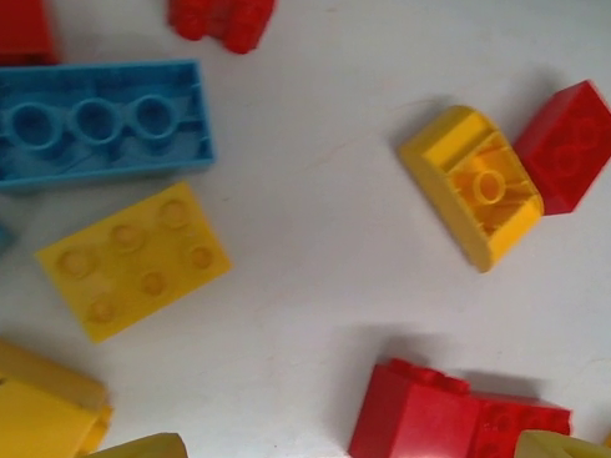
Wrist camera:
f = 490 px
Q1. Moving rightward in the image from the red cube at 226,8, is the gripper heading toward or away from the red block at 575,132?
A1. Toward.

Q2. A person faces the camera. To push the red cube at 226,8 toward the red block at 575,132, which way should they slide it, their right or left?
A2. Left.

